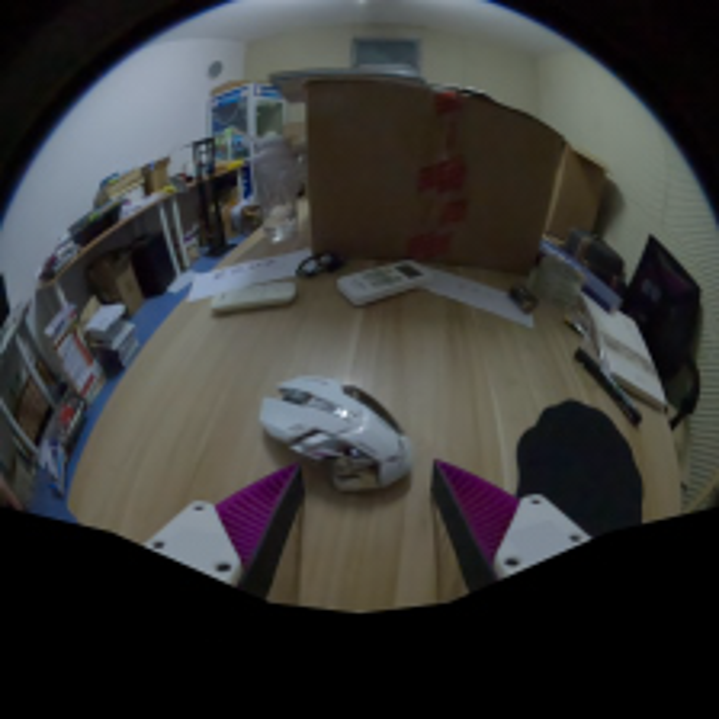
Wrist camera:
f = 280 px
need width of the white computer mouse
Give it in millimeters. Return JSON.
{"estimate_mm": 55}
